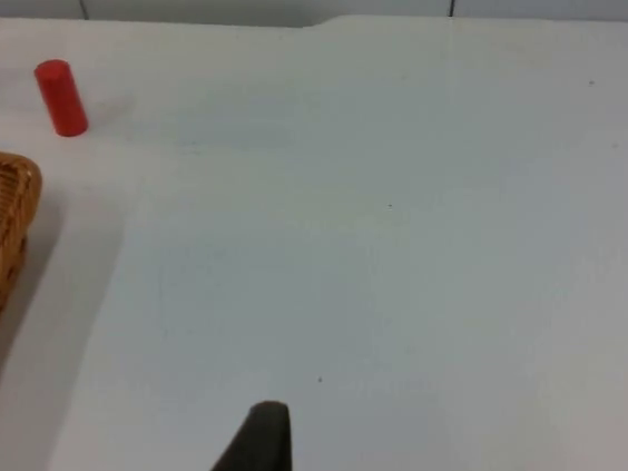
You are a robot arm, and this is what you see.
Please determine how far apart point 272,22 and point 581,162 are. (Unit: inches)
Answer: 15.1
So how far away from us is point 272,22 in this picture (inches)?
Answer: 30.8
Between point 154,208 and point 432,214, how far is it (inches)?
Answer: 8.7
